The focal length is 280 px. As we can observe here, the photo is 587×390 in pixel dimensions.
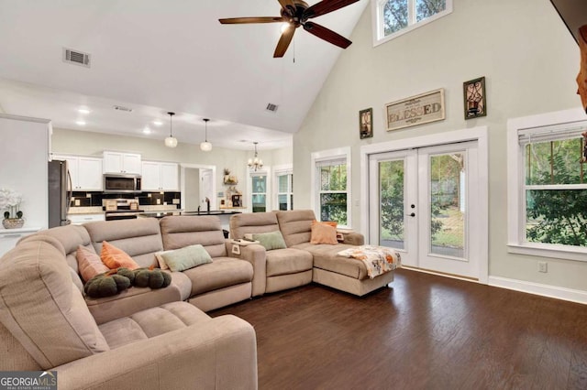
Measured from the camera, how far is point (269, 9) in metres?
4.25

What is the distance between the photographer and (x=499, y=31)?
3674 millimetres

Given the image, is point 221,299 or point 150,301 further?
point 221,299

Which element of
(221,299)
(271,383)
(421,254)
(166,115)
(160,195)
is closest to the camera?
(271,383)

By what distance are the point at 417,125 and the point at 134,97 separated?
4607 millimetres

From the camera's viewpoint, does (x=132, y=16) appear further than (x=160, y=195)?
No

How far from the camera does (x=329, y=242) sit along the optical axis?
4.30 m

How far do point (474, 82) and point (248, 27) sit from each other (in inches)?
134

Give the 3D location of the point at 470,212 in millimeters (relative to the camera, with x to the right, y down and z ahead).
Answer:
(2539, 257, 4008)

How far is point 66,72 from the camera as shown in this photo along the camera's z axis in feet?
12.4

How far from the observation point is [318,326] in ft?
8.52

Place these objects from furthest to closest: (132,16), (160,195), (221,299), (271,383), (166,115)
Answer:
(160,195) > (166,115) > (132,16) > (221,299) > (271,383)

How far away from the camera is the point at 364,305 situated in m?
3.10

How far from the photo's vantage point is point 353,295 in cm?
341

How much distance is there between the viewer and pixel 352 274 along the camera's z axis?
3.33 m

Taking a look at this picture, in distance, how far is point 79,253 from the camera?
7.03ft

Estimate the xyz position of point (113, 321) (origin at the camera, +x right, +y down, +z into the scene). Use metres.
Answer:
(-1.16, 0.82, 1.79)

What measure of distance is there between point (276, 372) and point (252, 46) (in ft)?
15.0

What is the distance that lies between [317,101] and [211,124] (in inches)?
96.7

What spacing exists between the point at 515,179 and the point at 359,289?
243 centimetres

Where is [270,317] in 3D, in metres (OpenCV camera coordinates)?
(-0.24, 1.24, 2.81)

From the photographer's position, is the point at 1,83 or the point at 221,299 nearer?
the point at 221,299

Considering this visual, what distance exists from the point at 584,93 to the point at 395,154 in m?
3.12
